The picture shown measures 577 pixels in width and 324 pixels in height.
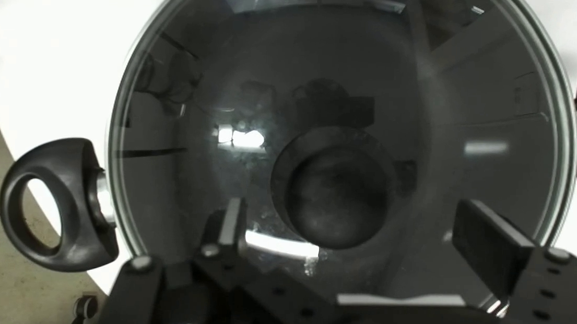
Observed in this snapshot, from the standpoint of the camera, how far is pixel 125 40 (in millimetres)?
308

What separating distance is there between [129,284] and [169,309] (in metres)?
0.016

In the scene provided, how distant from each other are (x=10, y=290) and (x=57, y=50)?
3.824 ft

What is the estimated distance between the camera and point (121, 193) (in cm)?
22.2

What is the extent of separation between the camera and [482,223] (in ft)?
0.463

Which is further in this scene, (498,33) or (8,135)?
(8,135)

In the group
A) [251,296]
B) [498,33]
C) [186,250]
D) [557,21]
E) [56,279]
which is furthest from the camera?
[56,279]

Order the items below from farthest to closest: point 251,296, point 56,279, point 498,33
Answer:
point 56,279
point 498,33
point 251,296

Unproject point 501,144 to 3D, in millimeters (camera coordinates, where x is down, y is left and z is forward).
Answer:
(-10, -130, 239)

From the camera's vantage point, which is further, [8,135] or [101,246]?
[8,135]

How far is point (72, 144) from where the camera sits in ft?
0.738

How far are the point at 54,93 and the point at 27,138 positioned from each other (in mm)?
48

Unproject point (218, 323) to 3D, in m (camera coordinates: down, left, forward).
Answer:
(0.049, 0.021, 0.115)

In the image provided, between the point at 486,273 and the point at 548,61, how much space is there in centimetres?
12.6

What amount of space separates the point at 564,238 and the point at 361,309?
1.054ft

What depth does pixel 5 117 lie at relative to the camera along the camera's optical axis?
321 millimetres

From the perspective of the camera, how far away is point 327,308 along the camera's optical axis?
8.8cm

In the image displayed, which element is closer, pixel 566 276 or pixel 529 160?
pixel 566 276

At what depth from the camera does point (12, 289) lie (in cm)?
113.8

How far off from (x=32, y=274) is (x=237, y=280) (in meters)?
1.311

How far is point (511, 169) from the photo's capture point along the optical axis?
23.2 cm

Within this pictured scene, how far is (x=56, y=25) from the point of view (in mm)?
305

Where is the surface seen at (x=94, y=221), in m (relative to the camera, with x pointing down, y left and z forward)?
(0.036, 0.118, 0.229)
